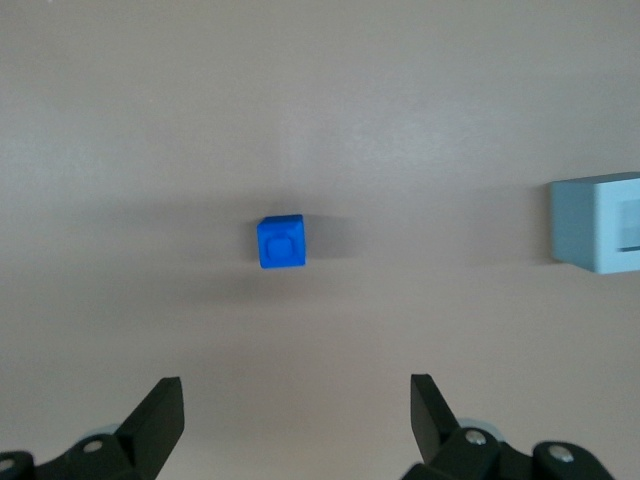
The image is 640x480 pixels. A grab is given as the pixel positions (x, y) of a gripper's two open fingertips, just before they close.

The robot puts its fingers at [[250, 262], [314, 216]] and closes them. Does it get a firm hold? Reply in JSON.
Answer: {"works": true}

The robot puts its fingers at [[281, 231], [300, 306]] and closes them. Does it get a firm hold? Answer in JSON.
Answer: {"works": false, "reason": "finger_hits_object"}

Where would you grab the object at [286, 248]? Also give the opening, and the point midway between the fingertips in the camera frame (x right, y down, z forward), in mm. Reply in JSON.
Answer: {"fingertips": [[251, 245], [316, 239]], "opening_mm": 69, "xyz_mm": [-43, 2, 408]}

